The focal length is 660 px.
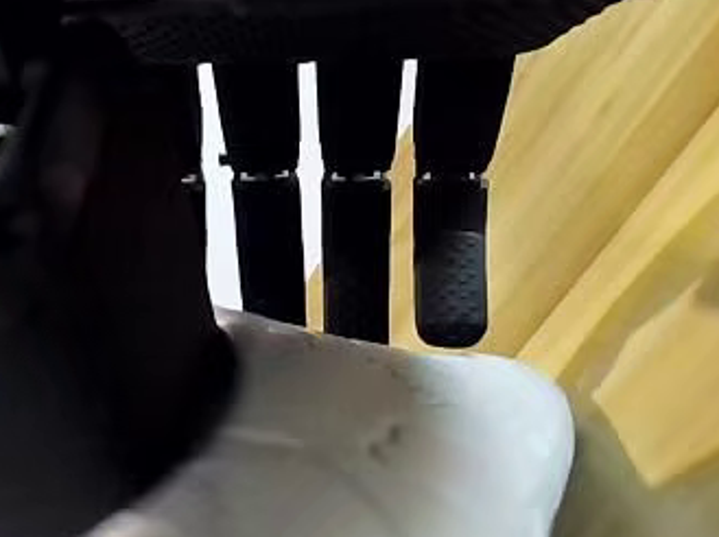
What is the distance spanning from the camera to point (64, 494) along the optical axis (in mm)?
73

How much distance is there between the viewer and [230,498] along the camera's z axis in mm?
76

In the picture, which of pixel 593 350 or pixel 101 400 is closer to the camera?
pixel 101 400

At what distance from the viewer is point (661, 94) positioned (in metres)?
0.17

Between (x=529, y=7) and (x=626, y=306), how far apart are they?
0.10 m

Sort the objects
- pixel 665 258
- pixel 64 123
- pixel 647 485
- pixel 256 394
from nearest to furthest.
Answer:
1. pixel 64 123
2. pixel 256 394
3. pixel 647 485
4. pixel 665 258

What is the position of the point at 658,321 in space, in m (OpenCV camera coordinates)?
(0.059, 0.010, 0.141)

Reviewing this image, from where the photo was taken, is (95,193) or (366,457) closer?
(95,193)

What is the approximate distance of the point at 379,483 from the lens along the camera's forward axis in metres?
0.09

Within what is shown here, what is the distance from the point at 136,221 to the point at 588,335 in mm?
123

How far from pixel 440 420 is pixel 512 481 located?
0.01m

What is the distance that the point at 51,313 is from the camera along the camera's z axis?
60 millimetres

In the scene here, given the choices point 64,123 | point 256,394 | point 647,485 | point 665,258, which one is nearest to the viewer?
point 64,123

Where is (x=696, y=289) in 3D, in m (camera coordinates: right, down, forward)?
(0.064, 0.004, 0.136)

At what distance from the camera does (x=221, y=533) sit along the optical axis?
0.07m

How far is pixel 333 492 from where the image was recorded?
3.23 inches

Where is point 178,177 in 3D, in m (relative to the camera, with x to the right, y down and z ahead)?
(-0.021, -0.010, 0.073)

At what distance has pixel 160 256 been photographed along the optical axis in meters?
0.07

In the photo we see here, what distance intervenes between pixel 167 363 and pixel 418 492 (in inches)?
1.54

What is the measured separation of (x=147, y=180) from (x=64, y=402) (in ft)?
0.08

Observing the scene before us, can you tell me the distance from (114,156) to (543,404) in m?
0.08

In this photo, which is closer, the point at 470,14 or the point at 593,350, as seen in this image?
the point at 470,14

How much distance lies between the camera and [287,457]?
0.08m
